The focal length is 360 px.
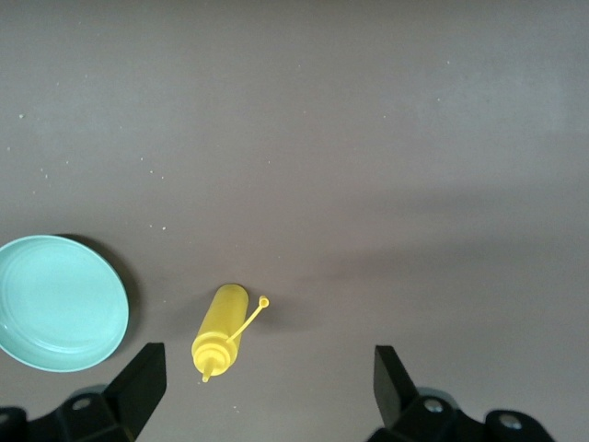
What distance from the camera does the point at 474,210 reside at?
1.586ft

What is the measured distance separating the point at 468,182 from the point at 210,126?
0.35m

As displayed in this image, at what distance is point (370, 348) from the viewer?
1.719 feet

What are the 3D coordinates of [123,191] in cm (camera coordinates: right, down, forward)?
(-23.0, -4.2, 47.0)

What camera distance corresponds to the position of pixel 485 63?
44.4 cm

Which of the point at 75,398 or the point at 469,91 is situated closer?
the point at 75,398

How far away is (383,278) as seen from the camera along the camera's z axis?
0.50 metres

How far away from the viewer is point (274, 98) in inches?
17.65

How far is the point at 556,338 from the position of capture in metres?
0.53

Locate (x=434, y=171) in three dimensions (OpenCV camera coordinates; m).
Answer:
(0.183, -0.067, 0.471)

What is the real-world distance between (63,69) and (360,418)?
639mm

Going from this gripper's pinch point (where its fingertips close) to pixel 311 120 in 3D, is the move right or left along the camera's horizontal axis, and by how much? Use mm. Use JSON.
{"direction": "right", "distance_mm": 30}

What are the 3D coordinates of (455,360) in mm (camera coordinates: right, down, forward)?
(238, 208, 532)

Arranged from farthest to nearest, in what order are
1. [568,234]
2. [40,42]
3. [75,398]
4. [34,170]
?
[568,234] → [34,170] → [40,42] → [75,398]

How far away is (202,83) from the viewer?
44.3cm

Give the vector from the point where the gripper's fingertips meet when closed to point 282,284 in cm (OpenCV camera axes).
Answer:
(-0.9, 2.8, 33.7)

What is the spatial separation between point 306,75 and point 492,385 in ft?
1.75

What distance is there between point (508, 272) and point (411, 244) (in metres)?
0.15

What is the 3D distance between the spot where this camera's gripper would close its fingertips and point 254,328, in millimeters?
367

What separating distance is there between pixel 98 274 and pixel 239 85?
319mm

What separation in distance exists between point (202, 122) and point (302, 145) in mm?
130

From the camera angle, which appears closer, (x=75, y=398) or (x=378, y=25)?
(x=75, y=398)

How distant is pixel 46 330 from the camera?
19.83 inches

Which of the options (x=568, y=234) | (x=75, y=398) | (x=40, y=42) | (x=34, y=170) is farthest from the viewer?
(x=568, y=234)

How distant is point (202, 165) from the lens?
46.5 centimetres

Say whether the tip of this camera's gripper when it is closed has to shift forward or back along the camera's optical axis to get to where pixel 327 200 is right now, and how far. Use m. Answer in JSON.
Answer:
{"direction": "forward", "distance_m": 0.313}
